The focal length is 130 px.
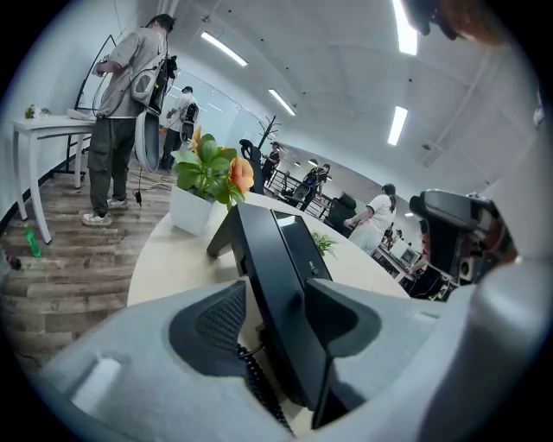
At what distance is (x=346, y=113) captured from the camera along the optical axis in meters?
3.206

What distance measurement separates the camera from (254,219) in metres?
0.122

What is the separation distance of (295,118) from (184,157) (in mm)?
6117

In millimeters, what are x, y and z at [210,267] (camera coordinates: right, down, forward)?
(-85, 64, 153)

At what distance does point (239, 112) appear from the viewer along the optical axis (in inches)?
138.10

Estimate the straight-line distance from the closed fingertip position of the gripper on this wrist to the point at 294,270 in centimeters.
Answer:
1.3

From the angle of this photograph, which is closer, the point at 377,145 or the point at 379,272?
the point at 379,272

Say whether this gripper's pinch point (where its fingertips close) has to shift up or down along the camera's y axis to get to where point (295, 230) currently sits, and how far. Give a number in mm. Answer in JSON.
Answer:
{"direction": "up", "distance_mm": 37}

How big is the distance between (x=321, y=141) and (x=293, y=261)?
5190 millimetres

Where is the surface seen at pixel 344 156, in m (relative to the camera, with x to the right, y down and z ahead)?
(2.267, -2.036, 3.807)

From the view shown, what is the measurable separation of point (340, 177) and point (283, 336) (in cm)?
572.2

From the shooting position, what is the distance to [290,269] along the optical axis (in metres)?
0.116

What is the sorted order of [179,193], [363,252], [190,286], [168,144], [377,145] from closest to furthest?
[190,286] → [179,193] → [363,252] → [168,144] → [377,145]

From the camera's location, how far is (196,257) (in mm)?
154

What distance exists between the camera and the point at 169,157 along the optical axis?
2117mm

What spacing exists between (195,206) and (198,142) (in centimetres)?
8.4

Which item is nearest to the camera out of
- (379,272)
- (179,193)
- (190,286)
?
(190,286)

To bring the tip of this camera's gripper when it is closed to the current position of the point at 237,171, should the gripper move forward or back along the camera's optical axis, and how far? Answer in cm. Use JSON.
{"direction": "forward", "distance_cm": 4.0}

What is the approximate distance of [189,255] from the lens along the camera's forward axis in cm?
15.0

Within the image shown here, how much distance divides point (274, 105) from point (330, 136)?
243.1cm

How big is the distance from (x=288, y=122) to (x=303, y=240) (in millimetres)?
6231

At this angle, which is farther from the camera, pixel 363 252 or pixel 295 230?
pixel 363 252

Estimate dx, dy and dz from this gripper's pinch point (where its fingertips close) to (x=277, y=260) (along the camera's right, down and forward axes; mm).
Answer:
(-6, -16, 2)

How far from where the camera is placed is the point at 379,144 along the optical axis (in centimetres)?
309.7

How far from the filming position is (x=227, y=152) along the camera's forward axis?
0.476 feet

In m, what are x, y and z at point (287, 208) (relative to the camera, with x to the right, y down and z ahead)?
(0.063, -0.053, 0.718)

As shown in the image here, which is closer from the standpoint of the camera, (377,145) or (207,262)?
(207,262)
